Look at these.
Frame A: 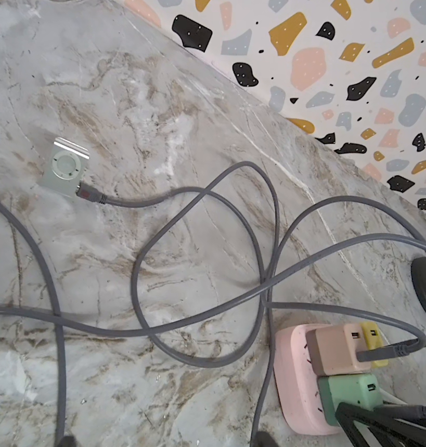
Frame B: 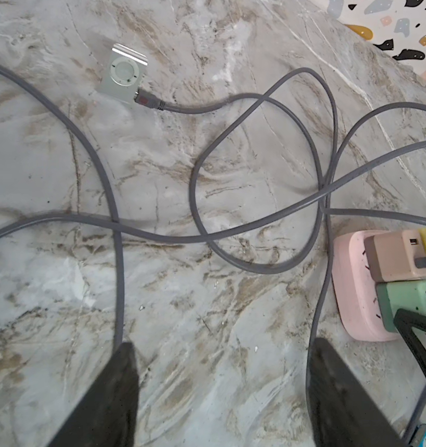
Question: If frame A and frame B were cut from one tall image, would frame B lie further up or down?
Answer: down

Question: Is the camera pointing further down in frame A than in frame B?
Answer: no

